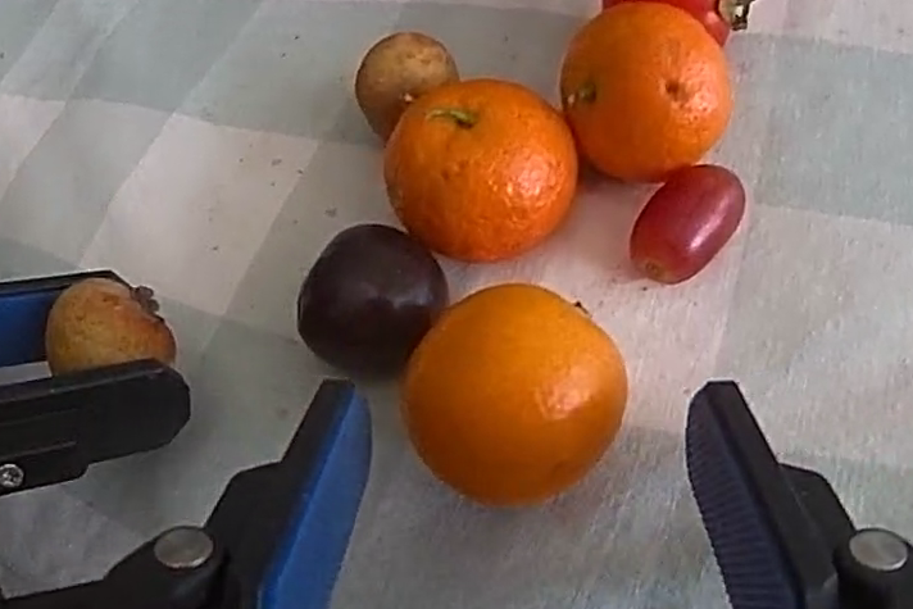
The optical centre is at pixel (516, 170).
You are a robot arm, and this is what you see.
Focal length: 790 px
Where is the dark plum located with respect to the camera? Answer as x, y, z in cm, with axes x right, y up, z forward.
(-2.8, -1.8, 14.4)
